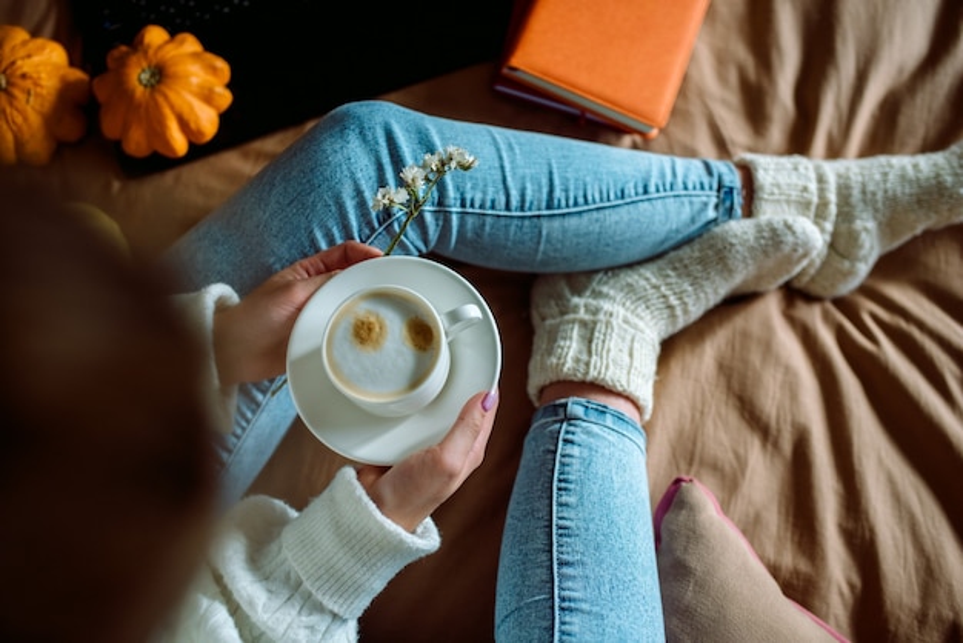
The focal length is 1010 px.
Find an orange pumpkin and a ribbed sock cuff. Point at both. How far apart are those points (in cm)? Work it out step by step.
Orange pumpkin: at (162, 93), depth ≈ 87.5 cm
Ribbed sock cuff: at (596, 354), depth ≈ 80.5 cm
Offset in the image plane ≈ 43.1 cm
Depth offset = 87.5 - 80.5 = 7.0 cm
Distance = sqrt(offset in the image plane^2 + depth offset^2) = sqrt(43.1^2 + 7.0^2) = 43.7 cm
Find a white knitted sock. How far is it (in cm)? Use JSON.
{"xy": [654, 303], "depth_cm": 84.0}
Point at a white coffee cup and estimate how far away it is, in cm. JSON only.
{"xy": [391, 348], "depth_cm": 63.9}
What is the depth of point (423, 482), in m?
0.642
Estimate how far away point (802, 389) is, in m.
0.813
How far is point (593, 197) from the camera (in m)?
0.809
